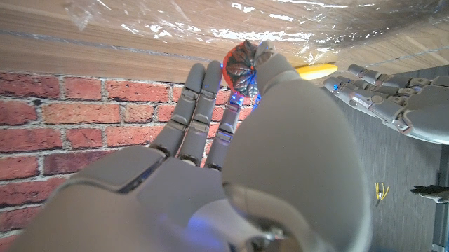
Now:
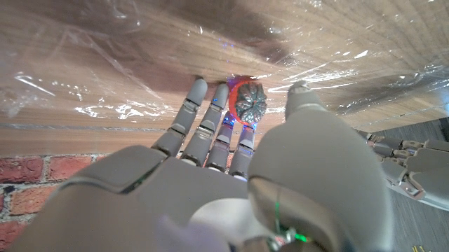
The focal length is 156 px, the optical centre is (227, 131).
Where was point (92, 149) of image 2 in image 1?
[101, 72]
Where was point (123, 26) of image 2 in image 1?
out of view
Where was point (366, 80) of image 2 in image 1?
[356, 12]
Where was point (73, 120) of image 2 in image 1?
[86, 34]
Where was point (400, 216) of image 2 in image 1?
[374, 160]
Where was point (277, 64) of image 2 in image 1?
out of view
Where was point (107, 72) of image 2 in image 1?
out of view
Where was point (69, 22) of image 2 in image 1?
out of view
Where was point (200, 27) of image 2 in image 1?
out of view
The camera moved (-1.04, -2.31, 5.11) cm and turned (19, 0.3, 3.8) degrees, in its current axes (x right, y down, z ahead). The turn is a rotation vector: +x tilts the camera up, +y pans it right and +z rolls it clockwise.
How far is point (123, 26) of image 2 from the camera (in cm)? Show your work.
Match in image 1: out of view, so can't triangulate
Depth ≈ 9.4 cm
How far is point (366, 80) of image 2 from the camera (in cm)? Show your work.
Match in image 1: (356, 12)
Lens distortion: small, but non-square pixels can throw off triangulation
Depth ≈ 19.1 cm
